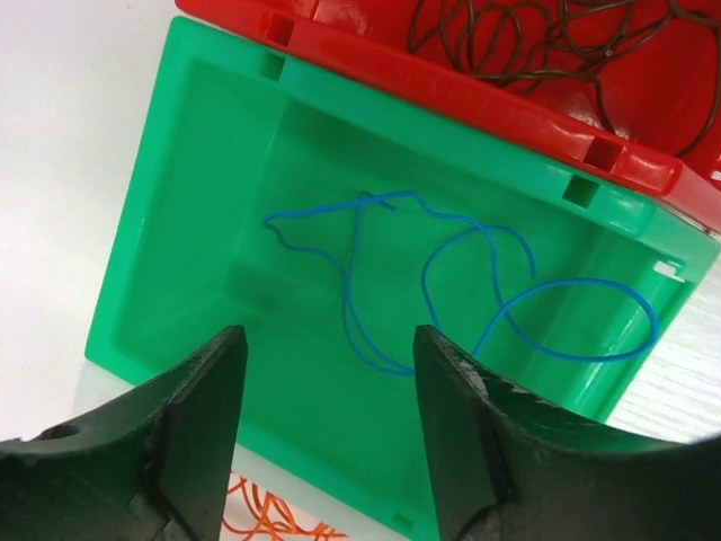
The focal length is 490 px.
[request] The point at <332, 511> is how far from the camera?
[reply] Around 15.8 cm.
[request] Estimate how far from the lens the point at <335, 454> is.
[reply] 15.8 cm.
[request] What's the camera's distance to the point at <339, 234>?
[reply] I'd estimate 21.6 cm.
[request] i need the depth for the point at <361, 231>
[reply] Maybe 21.4 cm.
